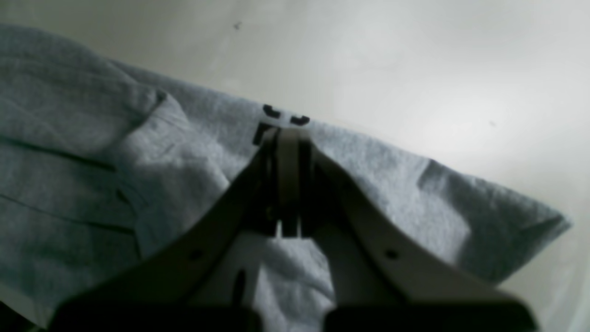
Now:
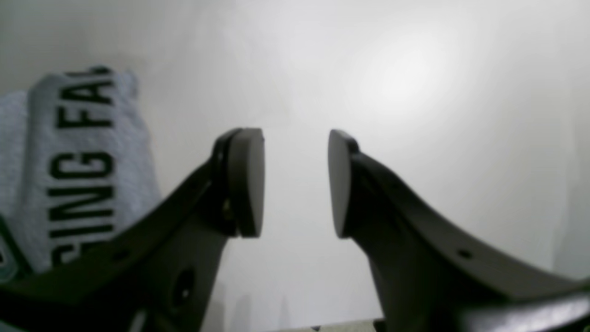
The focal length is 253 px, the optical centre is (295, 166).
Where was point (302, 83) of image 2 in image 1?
[435, 124]
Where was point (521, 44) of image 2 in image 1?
out of view
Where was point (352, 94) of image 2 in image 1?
[485, 161]
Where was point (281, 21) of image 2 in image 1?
[441, 37]
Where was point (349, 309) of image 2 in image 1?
out of view
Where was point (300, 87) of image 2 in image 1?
[431, 128]
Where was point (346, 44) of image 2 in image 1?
[503, 96]
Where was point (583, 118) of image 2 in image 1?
out of view
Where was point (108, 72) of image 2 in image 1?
moved
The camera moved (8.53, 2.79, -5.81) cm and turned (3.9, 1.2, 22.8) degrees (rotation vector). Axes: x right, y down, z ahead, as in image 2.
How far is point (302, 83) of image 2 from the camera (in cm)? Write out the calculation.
In image 1: (435, 124)
Lens distortion: small
Without the rotation = (435, 124) rotated by (-3.9, -1.2, -22.8) degrees = (403, 93)
Shift in x = 403 - 302 = 101 px
Pixels from centre = 403 - 295 = 108 px
Depth = (focal length * move right - pixels from centre * move ahead) / shift = (253 * 8.53 - 108 * (-5.81)) / 101 = (2158.09 - (-627.48)) / 101 = 2785.57 / 101 = 27.6 cm
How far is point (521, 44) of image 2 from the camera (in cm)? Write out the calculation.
In image 1: out of view, so can't triangulate
Depth by eye ~ 32.0 cm
